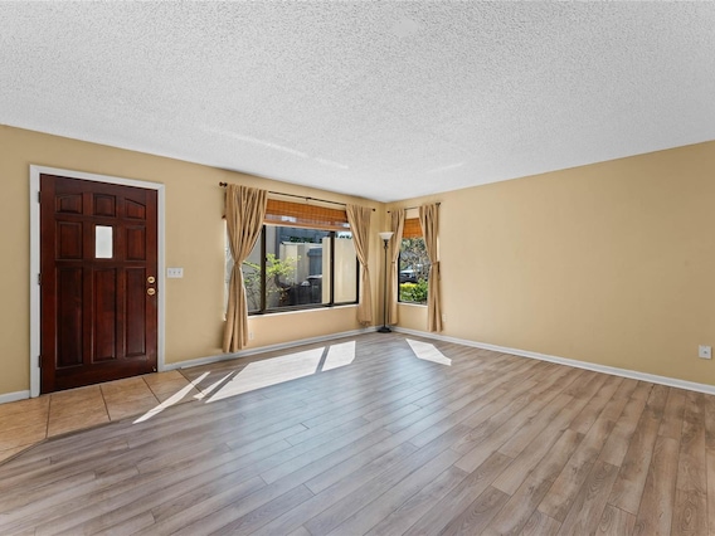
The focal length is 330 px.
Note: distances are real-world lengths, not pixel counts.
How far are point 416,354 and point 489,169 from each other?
2780 millimetres

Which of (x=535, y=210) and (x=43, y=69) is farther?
(x=535, y=210)

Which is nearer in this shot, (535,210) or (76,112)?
(76,112)

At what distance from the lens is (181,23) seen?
184cm

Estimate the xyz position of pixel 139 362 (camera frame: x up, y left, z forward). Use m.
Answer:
(-1.12, 2.56, 3.91)

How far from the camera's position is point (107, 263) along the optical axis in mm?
3706

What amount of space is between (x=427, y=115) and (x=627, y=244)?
118 inches

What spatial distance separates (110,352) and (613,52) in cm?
519

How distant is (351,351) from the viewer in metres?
4.96

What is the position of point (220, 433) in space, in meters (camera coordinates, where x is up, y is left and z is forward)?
(-1.30, 1.07, 2.60)

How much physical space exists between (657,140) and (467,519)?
3997 mm

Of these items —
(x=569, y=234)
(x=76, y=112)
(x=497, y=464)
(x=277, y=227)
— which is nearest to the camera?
(x=497, y=464)

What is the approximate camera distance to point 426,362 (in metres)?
4.40

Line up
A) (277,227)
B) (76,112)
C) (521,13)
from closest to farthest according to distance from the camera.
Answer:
(521,13) → (76,112) → (277,227)

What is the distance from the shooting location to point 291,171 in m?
4.57

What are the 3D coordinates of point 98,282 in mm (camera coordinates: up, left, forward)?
(-161, 2836, 3668)

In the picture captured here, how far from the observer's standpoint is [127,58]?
216 cm

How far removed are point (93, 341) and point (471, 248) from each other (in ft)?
16.9

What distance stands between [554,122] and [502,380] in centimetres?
273

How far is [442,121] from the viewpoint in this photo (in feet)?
9.75

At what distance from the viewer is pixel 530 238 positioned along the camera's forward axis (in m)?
4.69

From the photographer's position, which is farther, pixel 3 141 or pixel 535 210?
pixel 535 210

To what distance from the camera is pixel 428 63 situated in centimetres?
215
